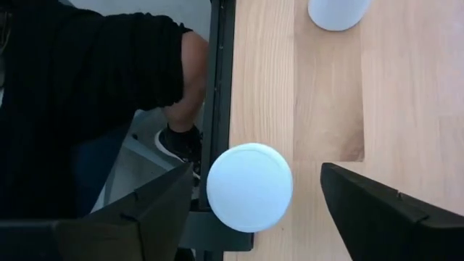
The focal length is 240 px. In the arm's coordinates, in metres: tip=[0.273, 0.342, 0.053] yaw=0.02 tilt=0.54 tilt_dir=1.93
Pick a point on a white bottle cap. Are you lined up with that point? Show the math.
White bottle cap: at (249, 182)
Where the gripper would land: (255, 171)
Offset right in the picture ≈ -0.001 m
Offset up in the picture ≈ -0.004 m
Picture right, in the arm's axes = (cos(yaw), sin(yaw)) = (cos(0.02), sin(0.02)) = (1.000, 0.020)
Picture up, in the arm's axes = (-sin(yaw), cos(yaw)) = (-0.020, 1.000)
Move = offset right × picture right + offset up × picture up = -0.001 × (1.000, 0.020) + (-0.004) × (-0.020, 1.000) = (-0.001, -0.004) m
Goal = tip + move = (0.273, 0.342) + (-0.001, -0.004) = (0.272, 0.338) m
Distance to move = √((-0.001)² + (-0.004)²) = 0.004 m
Lined up (within 0.02 m)? 0.004 < 0.02, so yes
